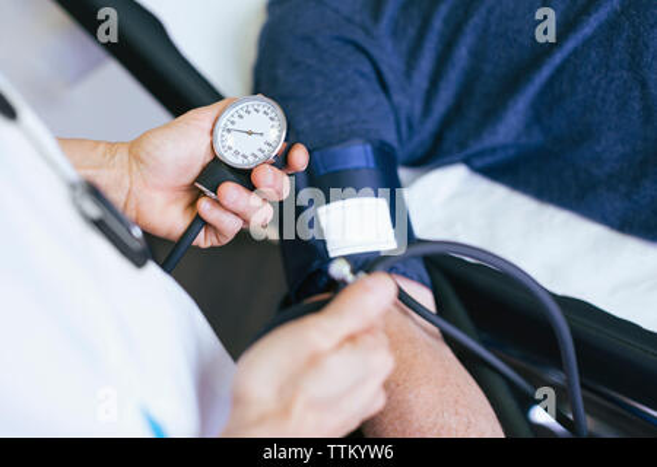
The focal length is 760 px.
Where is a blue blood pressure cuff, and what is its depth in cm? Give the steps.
Location: (345, 216)
Edge pixels: (291, 301), (389, 149)
Apparent size = √((389 - 291)² + (301 - 149)²) = 181 px
Physical size ≈ 15.3 cm
Distance = focal length × physical size / apparent size = 760 × 15.3 / 181 = 64.2 cm
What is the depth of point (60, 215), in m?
0.405
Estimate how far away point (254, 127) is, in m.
0.602
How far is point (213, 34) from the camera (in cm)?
85.2
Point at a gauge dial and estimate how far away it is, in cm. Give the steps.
Location: (250, 132)
Edge pixels: (219, 158), (279, 107)
Apparent size = √((279 - 219)² + (158 - 107)²) = 79 px
Physical size ≈ 6.2 cm
Distance = focal length × physical size / apparent size = 760 × 6.2 / 79 = 59.6 cm
